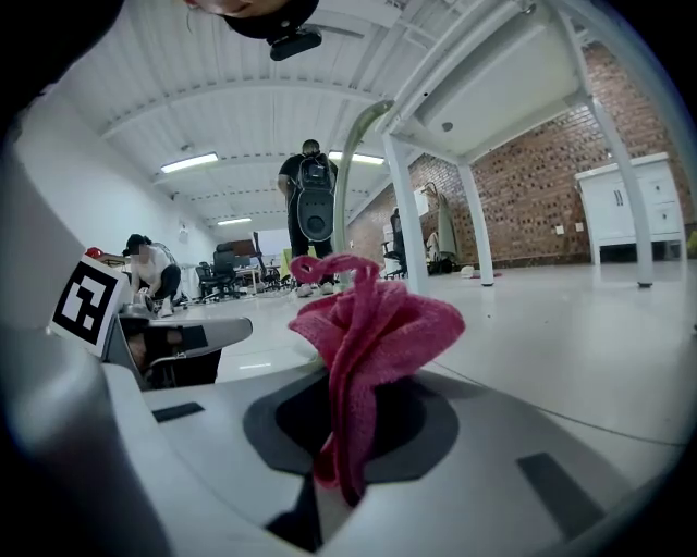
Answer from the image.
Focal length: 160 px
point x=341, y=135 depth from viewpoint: 2.65 meters
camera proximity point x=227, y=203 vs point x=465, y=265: point x=465, y=265
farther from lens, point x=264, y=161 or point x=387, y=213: point x=387, y=213
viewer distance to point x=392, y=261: 3.62 meters
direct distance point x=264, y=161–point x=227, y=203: 2.58 meters
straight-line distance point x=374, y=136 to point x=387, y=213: 1.99 meters
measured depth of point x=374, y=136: 2.72 meters
